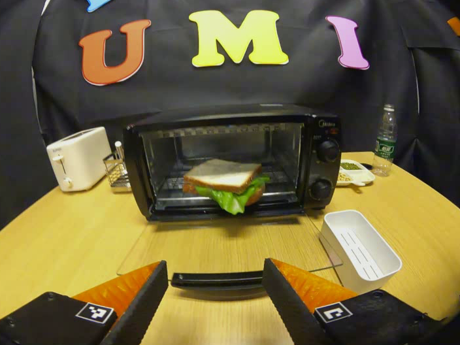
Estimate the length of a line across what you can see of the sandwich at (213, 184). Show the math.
Actual span: about 13.9 cm
Opposite edges: (183, 181), (263, 191)
Span in the image = sqrt((263 - 183)^2 + (191 - 181)^2) = 81 px
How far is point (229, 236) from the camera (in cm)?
33.2
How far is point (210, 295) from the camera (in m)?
0.226
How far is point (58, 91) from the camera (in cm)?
61.0
